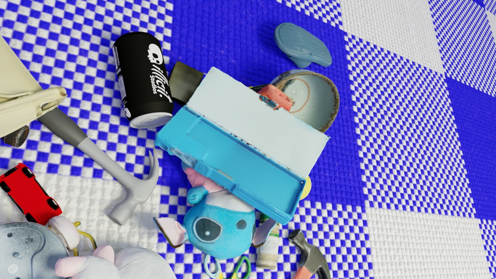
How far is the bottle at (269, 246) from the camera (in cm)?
65.6
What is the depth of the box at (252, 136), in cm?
59.4
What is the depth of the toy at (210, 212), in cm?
59.2
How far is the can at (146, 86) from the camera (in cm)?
59.5
